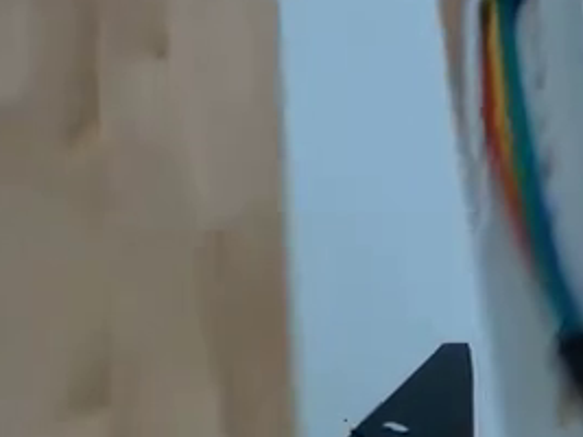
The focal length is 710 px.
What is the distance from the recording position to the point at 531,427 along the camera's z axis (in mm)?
226

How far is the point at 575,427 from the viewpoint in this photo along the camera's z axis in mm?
220

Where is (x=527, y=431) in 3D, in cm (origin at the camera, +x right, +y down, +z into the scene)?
(7.8, 7.2, 22.6)

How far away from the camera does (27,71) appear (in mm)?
453

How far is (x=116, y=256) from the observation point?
34.3cm

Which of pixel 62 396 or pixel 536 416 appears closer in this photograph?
pixel 536 416

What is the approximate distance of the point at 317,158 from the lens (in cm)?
20.6

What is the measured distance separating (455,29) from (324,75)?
0.501 ft

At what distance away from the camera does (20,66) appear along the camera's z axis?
457 millimetres

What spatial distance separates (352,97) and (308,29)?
27 millimetres

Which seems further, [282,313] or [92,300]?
[92,300]

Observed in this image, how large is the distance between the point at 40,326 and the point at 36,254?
0.041m

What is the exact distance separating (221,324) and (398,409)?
224 millimetres

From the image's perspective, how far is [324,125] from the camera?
0.687 feet

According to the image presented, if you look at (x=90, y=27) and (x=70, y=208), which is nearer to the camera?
(x=70, y=208)

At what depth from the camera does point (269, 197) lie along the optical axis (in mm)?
329

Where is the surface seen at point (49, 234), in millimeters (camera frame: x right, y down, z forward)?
(-110, 8, 367)
